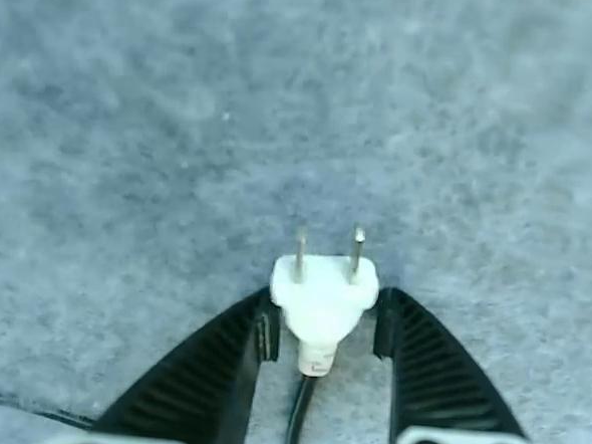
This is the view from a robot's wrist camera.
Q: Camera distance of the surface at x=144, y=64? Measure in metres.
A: 0.084
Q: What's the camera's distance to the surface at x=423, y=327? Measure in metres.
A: 0.103
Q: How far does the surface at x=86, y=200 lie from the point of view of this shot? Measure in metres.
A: 0.104
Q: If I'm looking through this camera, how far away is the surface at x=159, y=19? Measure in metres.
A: 0.079
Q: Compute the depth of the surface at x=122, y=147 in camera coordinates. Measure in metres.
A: 0.095
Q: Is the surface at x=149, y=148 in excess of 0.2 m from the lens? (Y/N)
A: N
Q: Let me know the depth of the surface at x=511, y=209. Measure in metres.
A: 0.094
